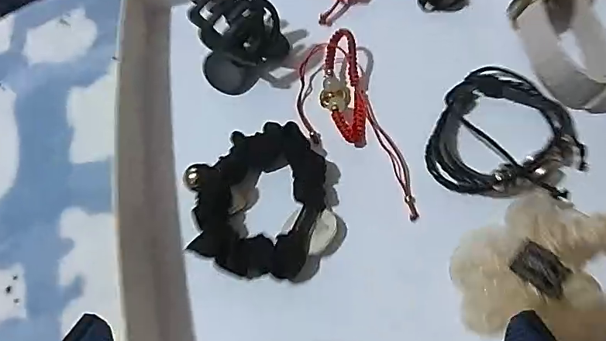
How wide is the black scrunchie located at 273,147, for grasping purposes? Use millimetres.

About 57 millimeters.

how far away is the black scrunchie located at 273,147 from the camera in this shot
Use millimetres.

Close to 213 millimeters.

